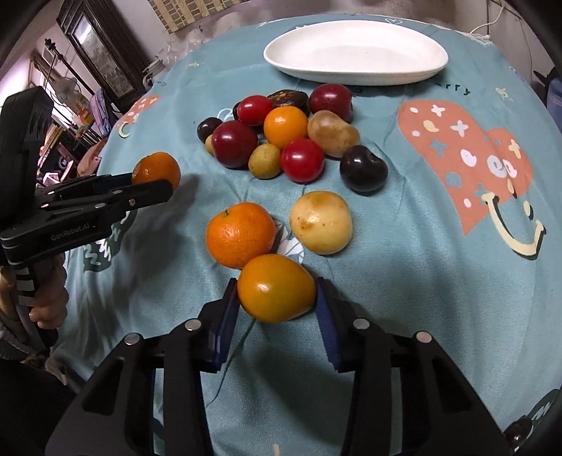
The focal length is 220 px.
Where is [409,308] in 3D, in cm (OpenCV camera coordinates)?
(7.4, 4.5, 10.0)

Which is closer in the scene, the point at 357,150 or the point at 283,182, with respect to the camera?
the point at 357,150

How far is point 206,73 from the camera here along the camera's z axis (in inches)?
12.61

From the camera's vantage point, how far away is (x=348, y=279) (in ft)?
0.395

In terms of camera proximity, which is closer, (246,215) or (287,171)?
(246,215)

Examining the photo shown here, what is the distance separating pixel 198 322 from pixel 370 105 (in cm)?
21.8

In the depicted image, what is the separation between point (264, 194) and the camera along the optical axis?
0.160m

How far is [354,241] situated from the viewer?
0.421 feet

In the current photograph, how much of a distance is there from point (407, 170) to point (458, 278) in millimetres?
82

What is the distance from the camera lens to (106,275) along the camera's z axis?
0.189 metres

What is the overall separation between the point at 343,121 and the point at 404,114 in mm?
79

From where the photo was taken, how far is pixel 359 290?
0.115 m

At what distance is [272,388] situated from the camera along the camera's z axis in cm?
10.3

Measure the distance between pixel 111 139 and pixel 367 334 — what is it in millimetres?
508

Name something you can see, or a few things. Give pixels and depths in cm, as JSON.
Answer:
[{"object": "yellow-orange fruit", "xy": [277, 287], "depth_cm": 9.9}]

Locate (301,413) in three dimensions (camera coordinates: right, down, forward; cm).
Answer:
(1.3, 10.8, 9.1)

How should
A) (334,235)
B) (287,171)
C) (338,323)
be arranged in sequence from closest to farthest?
(338,323) → (334,235) → (287,171)

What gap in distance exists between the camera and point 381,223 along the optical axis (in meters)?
0.126
